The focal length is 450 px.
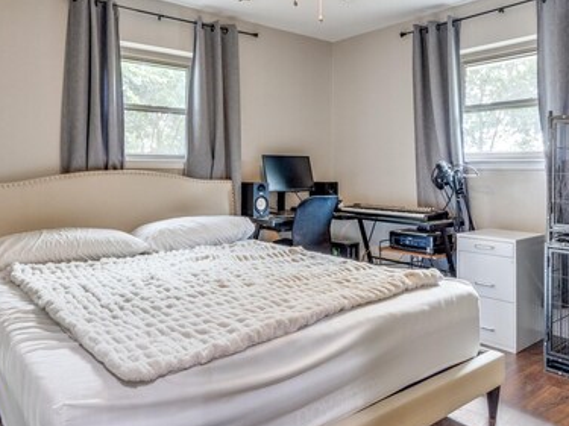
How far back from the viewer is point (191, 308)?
1.67m

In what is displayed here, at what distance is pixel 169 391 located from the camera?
3.80 feet

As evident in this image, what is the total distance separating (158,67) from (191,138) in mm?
658

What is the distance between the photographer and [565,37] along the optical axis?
3.24m

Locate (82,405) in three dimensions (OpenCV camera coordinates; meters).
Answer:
(-0.47, 0.44, 1.03)

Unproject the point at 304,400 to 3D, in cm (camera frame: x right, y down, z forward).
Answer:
(5, 58, 149)

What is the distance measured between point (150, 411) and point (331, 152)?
4.11m

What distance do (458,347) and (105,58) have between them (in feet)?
9.40

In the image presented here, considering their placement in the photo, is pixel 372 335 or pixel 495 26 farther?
pixel 495 26

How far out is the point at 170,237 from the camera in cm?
297

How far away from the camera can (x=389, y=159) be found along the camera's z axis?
447cm

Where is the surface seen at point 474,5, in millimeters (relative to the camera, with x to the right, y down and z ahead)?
(1537, -1718, 3787)

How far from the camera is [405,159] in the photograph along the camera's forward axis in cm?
435

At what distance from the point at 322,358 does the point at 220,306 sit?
0.41 m

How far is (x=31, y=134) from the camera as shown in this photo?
9.44 feet

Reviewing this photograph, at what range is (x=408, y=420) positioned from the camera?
1.84 metres

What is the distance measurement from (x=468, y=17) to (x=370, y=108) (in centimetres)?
115

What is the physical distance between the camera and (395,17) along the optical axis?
13.5ft

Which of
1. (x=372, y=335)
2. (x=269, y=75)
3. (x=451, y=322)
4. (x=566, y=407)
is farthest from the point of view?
(x=269, y=75)

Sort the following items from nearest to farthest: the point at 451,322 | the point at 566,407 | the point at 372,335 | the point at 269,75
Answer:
the point at 372,335, the point at 451,322, the point at 566,407, the point at 269,75

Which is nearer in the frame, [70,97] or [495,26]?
[70,97]

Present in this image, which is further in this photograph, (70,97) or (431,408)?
(70,97)

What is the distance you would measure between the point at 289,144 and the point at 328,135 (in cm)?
60
